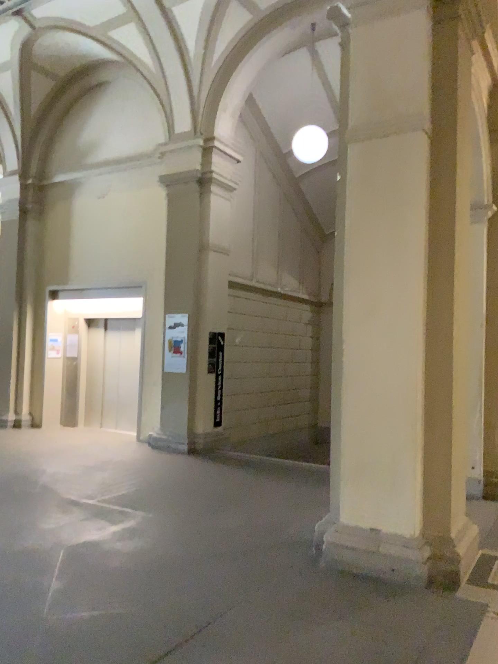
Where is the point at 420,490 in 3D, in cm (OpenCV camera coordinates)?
(119, 112, 388)

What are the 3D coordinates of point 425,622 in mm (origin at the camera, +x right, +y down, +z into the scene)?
(996, 1661, 3139)

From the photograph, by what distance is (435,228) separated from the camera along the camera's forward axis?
3.92 meters

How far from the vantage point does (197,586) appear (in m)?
3.52

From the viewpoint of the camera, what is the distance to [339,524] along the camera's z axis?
406cm

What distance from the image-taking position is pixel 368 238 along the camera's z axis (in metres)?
4.05

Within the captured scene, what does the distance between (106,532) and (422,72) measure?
426cm

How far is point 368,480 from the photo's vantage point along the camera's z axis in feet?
13.0

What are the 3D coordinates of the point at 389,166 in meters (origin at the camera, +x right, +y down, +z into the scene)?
(1.00, -1.18, 3.99)

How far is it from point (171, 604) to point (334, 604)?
0.98 meters

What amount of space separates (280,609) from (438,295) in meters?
2.32

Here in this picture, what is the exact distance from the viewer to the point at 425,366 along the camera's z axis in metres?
3.90

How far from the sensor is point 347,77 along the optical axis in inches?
171

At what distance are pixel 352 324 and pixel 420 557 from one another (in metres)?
1.67

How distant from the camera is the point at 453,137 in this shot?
417cm

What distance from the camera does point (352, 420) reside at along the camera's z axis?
407 cm

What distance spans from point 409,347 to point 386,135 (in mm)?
1550
